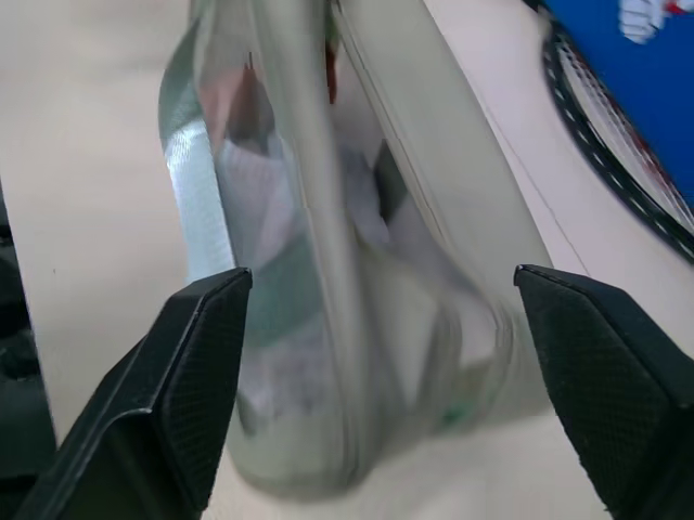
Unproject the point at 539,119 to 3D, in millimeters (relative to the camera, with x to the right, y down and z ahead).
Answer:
(203, -144, 439)

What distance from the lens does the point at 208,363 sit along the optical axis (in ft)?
0.24

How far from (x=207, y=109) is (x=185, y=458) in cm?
14.9

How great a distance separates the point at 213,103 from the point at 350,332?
4.82 inches

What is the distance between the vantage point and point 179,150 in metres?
0.19

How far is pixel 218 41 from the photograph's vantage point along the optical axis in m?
0.17

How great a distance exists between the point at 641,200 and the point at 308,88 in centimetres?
41.0

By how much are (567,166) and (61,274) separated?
0.43 metres

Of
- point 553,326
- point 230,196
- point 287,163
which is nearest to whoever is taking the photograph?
point 553,326

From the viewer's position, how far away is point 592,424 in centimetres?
7.4

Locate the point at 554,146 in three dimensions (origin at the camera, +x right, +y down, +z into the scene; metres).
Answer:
(0.213, -0.113, 0.427)

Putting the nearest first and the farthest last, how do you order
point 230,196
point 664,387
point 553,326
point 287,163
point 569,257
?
point 664,387 → point 553,326 → point 287,163 → point 230,196 → point 569,257

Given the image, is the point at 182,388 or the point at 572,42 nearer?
the point at 182,388

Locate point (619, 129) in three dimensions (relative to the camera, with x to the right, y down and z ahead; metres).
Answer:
(0.293, -0.137, 0.448)

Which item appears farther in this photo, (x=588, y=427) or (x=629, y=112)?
(x=629, y=112)

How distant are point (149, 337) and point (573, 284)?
0.08m

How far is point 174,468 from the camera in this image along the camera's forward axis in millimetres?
62

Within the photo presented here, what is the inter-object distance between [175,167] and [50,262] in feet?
0.33

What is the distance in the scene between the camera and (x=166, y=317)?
7.3cm

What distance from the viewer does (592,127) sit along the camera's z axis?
1.414 ft

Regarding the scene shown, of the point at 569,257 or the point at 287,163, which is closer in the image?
the point at 287,163

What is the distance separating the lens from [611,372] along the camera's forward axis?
6.9 centimetres

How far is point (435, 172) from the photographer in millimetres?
142
